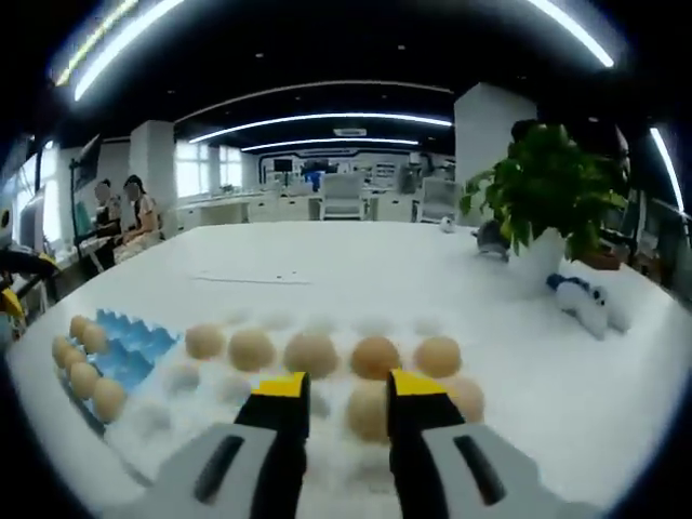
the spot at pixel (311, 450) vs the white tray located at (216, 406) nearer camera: spot at pixel (311, 450)
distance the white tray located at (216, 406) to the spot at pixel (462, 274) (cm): 44.6
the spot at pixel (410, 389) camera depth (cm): 8.2
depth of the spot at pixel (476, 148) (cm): 245.9
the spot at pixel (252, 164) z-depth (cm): 562.9
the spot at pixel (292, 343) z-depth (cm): 17.2
